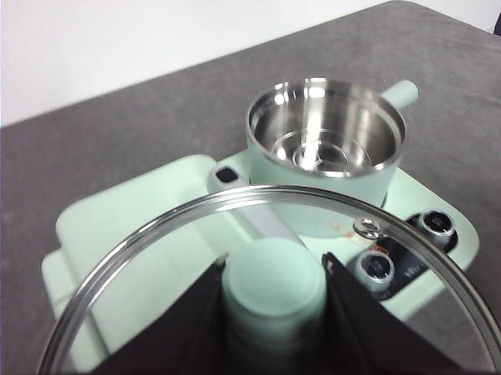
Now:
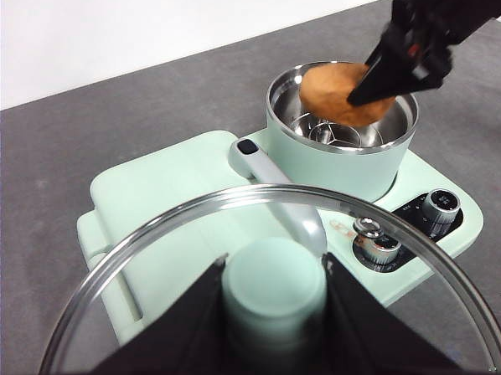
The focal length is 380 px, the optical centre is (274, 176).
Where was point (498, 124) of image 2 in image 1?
[485, 135]
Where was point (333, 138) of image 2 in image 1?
[318, 159]
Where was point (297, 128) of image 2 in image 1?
[280, 150]
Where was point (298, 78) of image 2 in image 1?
[279, 97]
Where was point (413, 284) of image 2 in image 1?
[410, 315]
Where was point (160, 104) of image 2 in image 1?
[136, 126]
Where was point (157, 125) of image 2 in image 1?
[133, 148]
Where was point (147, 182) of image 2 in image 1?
[118, 216]
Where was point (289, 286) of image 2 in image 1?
moved
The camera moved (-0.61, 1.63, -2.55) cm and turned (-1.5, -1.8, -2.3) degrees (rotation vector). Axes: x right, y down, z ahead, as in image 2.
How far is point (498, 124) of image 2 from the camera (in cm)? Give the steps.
In image 1: (485, 135)
Lens distortion: small
With the camera's turn undone = (485, 135) rotated by (1.5, 1.8, 2.3) degrees = (503, 133)
Shift in y = 133 − 124 = 9 px, too small to triangulate
Depth by eye ≈ 60.3 cm
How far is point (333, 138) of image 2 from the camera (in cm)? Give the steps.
In image 1: (318, 159)
Lens distortion: small
With the camera's turn undone = (318, 159) rotated by (1.5, 1.8, 2.3) degrees = (331, 151)
Shift in y = 151 − 138 = 13 px
Pixels from centre = 151 − 176 = -25 px
Depth = (focal length × move down − pixels from centre × move ahead) ÷ shift = (380 × 1.63 − (-25) × (-2.55)) ÷ 13 = (619.4 − 63.75) ÷ 13 = 555.65 ÷ 13 = 42.7 cm
